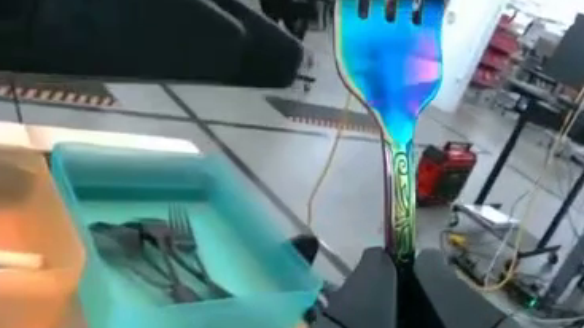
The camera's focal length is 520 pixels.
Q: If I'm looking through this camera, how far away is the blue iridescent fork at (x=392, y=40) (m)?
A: About 0.11 metres.
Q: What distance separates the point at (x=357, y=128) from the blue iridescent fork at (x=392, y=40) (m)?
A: About 4.57 metres.
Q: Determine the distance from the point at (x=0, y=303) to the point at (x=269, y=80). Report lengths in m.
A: About 0.33 metres.
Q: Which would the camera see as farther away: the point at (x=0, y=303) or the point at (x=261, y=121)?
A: The point at (x=261, y=121).
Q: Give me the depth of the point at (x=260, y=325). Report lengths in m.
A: About 0.45 metres.
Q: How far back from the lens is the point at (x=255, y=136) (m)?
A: About 3.65 metres.
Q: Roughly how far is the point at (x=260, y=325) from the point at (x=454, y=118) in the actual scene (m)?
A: About 5.42 metres.
